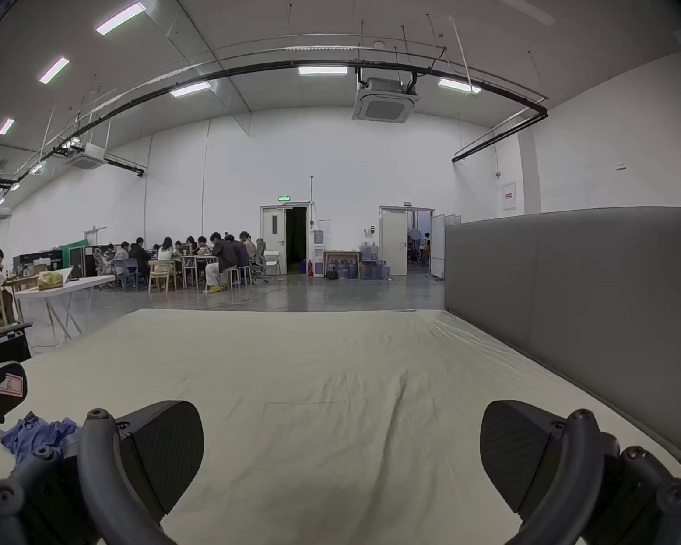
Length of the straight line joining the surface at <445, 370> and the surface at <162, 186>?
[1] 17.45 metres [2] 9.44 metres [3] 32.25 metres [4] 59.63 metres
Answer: [2] 9.44 metres
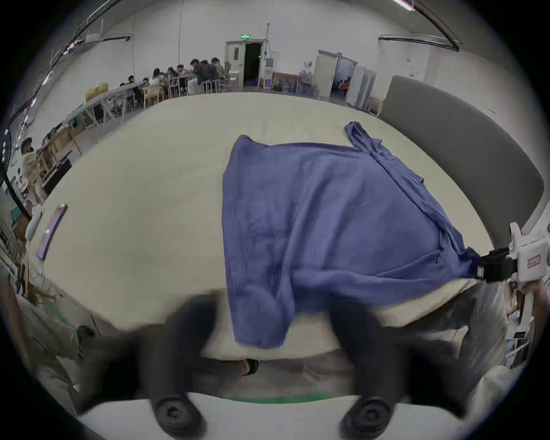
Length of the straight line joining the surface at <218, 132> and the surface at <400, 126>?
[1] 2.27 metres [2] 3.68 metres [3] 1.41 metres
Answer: [3] 1.41 metres
